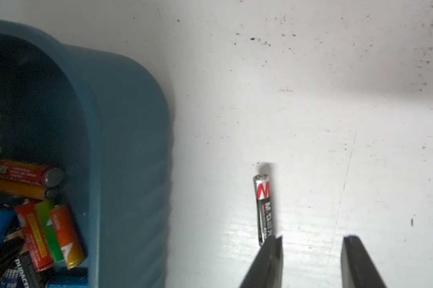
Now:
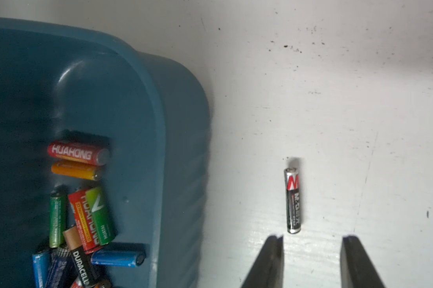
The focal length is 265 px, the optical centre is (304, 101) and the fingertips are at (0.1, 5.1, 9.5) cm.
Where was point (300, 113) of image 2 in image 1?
[271, 114]
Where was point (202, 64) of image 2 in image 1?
[160, 60]
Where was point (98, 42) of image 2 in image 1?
[15, 35]
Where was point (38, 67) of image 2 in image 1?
out of view
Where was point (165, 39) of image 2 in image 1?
[118, 33]
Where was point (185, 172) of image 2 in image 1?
[141, 178]
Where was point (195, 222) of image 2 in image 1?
[157, 235]
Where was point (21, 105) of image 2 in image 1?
out of view
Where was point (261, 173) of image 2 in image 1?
[230, 180]
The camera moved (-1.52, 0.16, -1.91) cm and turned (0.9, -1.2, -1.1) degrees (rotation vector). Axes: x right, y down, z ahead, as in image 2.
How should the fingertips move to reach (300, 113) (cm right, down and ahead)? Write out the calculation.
Same point in image 1: (271, 114)
Lens distortion: small
With the camera's turn undone = (271, 114) rotated by (-0.9, 1.2, 1.1) degrees = (276, 118)
Parallax in x = 276 − 300 = -24 px
Pixels from centre = 276 − 304 = -28 px
Depth = (focal length × move right − pixels from centre × move ahead) / parallax = (265 × (-1.52) − (-28) × (-1.91)) / (-24) = (-402.8 − 53.48) / (-24) = -456.28 / (-24) = 19.0 cm
Right of the camera = (x − centre x) × depth / focal length = (300 − 304) × 19.0 / 265 = -0.3 cm
Down from the camera = (y − centre y) × depth / focal length = (113 − 101) × 19.0 / 265 = 0.9 cm
From the fingertips = (right, down, depth) − fingertips = (-0.3, 0.9, 19.0) − (0.1, 5.1, 9.5) = (-0.4, -4.2, 9.5) cm
Between the fingers? no
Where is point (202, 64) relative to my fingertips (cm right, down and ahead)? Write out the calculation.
Same point in image 1: (160, 60)
Lens distortion: small
With the camera's turn undone = (160, 60) rotated by (-0.9, 1.2, 1.1) degrees = (168, 62)
Parallax in x = 168 − 202 = -34 px
Pixels from centre = 168 − 304 = -136 px
Depth = (focal length × move right − pixels from centre × move ahead) / parallax = (265 × (-1.52) − (-136) × (-1.91)) / (-34) = (-402.8 − 259.76) / (-34) = -662.56 / (-34) = 19.5 cm
Right of the camera ≈ -7.5 cm
Down from the camera ≈ -2.5 cm
From the fingertips = (right, down, depth) − fingertips = (-7.5, -2.5, 19.5) − (0.1, 5.1, 9.5) = (-7.6, -7.6, 10.0) cm
Between the fingers? no
